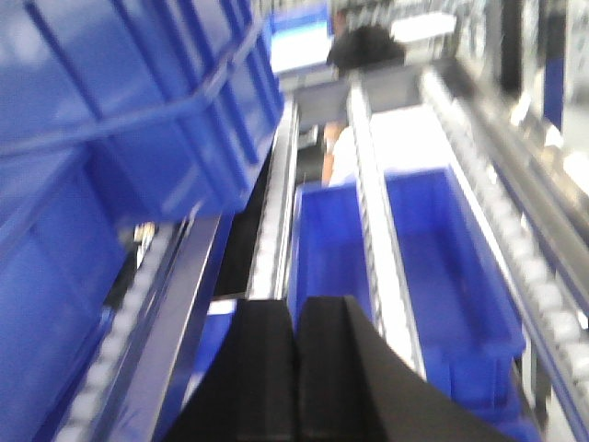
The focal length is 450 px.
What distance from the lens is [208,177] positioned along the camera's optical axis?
0.585m

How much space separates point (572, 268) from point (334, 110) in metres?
0.636

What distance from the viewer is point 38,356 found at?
444 mm

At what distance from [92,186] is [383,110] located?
0.614 m

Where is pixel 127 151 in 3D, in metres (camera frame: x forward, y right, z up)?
(0.570, -0.209, 0.069)

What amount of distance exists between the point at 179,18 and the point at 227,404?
521 mm

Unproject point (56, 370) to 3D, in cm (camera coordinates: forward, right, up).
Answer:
(46.7, -24.1, -16.3)

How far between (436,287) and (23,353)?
73.0cm

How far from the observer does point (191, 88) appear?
539 mm

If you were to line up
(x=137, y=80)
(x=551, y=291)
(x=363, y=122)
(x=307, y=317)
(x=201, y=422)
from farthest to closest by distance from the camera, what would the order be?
(x=363, y=122), (x=137, y=80), (x=551, y=291), (x=307, y=317), (x=201, y=422)

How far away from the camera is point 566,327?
0.396 metres

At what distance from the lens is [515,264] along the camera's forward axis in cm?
48.0

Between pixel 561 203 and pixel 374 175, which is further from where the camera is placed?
pixel 374 175

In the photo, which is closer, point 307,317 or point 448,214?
point 307,317

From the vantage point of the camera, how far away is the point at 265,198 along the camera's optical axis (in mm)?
695

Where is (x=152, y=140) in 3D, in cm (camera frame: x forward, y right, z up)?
(55.9, -17.5, 8.1)

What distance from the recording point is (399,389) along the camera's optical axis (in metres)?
0.085

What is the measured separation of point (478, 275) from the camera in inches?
32.87

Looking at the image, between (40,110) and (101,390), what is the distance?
0.334 m

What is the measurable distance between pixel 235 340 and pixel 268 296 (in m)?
0.423

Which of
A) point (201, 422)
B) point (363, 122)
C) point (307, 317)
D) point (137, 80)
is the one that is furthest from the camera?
point (363, 122)

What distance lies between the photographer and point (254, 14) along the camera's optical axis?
74.3 cm
